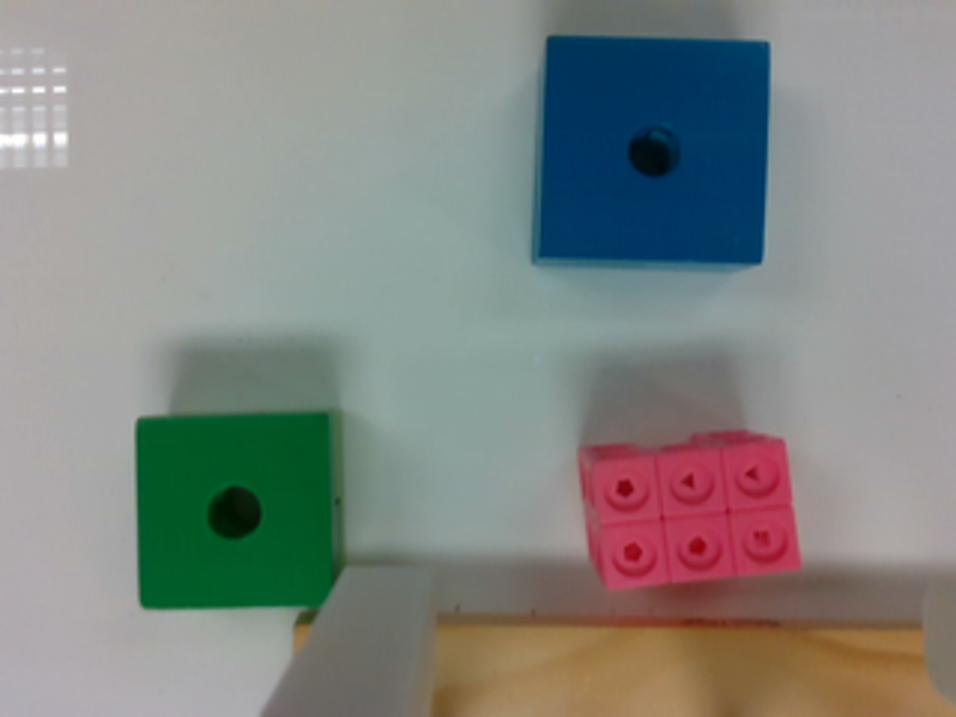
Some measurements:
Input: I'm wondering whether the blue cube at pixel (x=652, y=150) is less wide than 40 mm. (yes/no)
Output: no
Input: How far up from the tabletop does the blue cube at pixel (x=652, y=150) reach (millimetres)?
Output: approximately 29 mm
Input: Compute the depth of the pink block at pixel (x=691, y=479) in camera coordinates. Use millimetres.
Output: approximately 279 mm
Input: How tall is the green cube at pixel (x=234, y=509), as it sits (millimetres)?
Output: approximately 29 mm
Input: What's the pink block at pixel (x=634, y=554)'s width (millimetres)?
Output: approximately 22 mm
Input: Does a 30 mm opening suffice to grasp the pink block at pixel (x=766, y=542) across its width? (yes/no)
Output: yes
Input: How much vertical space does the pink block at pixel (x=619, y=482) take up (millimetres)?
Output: approximately 37 mm
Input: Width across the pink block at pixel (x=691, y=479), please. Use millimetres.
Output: approximately 18 mm
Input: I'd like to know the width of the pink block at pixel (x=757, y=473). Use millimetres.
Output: approximately 19 mm
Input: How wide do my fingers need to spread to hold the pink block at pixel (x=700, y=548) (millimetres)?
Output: approximately 18 mm
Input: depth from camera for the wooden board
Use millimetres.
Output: approximately 299 mm
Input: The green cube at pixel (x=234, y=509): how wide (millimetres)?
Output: approximately 61 mm
